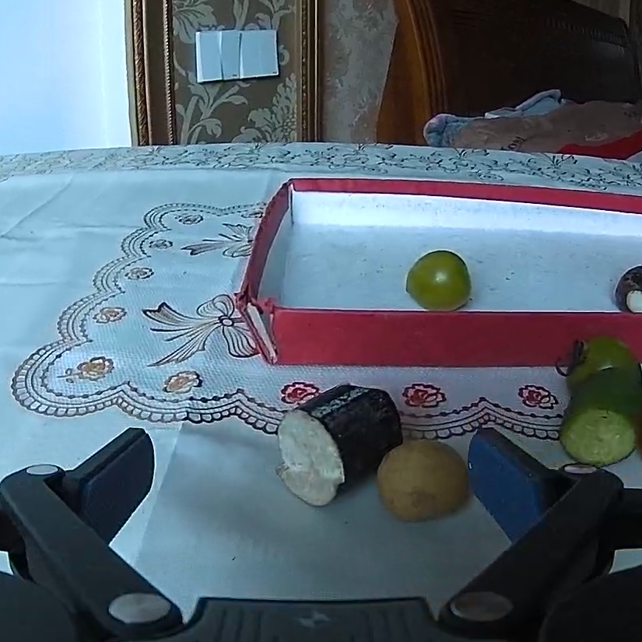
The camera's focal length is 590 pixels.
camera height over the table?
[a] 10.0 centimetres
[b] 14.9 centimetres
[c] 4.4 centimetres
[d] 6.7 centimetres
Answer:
b
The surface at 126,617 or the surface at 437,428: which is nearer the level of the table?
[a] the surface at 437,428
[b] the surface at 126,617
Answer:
a
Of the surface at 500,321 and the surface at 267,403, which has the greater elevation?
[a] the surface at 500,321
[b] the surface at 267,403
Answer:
a
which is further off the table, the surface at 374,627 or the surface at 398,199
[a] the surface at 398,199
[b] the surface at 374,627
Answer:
b
